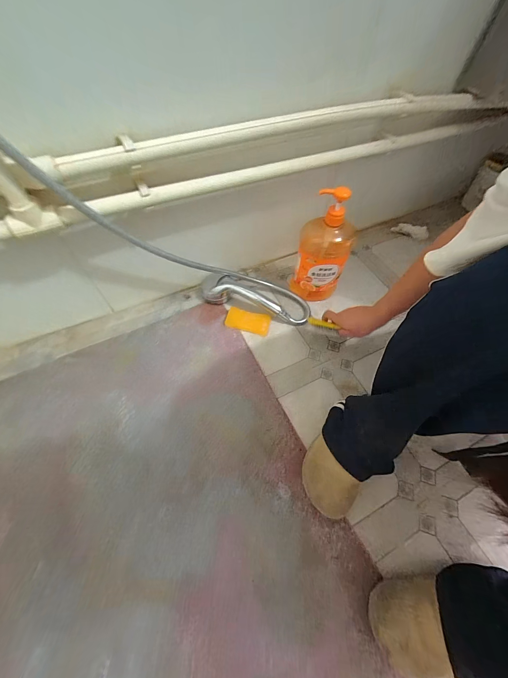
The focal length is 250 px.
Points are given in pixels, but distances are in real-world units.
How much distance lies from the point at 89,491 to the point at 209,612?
0.877 feet

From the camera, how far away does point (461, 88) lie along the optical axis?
54.2 centimetres

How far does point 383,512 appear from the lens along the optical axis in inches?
17.37

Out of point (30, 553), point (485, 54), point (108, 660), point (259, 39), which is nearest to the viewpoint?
point (259, 39)

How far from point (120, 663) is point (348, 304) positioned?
75.7cm

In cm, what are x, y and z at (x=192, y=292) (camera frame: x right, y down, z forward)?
(-16.6, -12.6, 68.8)

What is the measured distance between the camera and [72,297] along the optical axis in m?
0.561

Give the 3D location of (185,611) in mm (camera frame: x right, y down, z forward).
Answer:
(-100, 395, 367)

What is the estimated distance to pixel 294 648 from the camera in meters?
0.354

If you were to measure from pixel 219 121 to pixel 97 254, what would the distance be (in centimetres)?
36.0

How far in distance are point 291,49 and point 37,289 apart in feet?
1.949

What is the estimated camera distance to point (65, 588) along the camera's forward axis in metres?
0.374

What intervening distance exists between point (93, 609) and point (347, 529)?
39.8cm

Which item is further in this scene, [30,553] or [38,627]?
[30,553]

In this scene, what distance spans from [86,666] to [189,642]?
0.442ft

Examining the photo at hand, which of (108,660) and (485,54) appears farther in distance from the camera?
(485,54)

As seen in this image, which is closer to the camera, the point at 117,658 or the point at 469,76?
the point at 117,658

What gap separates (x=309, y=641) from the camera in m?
0.359

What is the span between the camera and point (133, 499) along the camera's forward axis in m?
0.433

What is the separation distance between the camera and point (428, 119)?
1.908ft

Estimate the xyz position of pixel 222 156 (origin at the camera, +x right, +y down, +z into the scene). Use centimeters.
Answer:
(-5.4, -31.3, 43.4)

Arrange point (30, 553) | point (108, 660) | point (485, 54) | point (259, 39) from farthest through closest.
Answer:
1. point (485, 54)
2. point (30, 553)
3. point (108, 660)
4. point (259, 39)

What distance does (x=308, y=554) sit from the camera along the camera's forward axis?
0.409 meters
